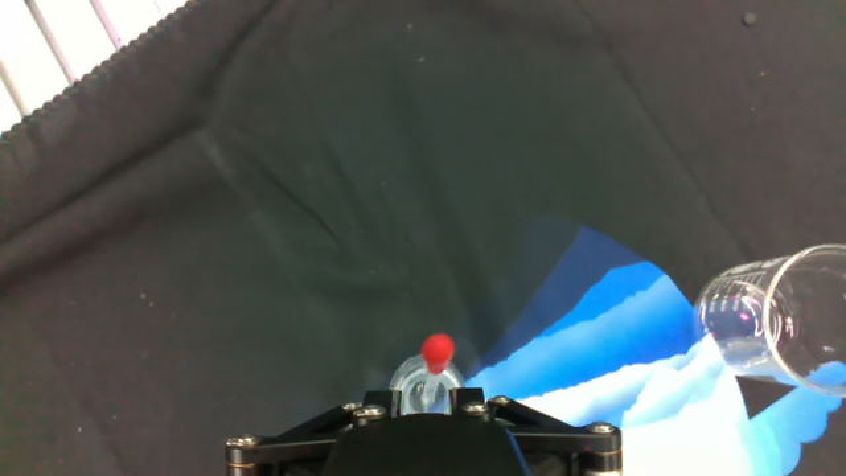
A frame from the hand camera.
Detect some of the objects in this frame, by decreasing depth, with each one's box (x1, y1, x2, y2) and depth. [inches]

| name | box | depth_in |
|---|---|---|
| blue mouse pad | [468, 227, 841, 476] | 16.2 |
| clear glass beaker | [694, 245, 846, 397] | 15.9 |

